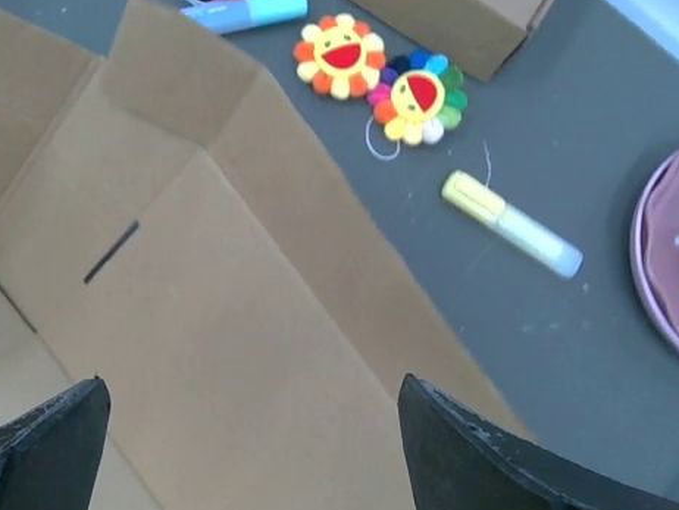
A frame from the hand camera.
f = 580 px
Which is at less depth: the matt brown cardboard paper box seen at column 141, row 197 or the small colourful toy seen at column 337, row 52?
the matt brown cardboard paper box

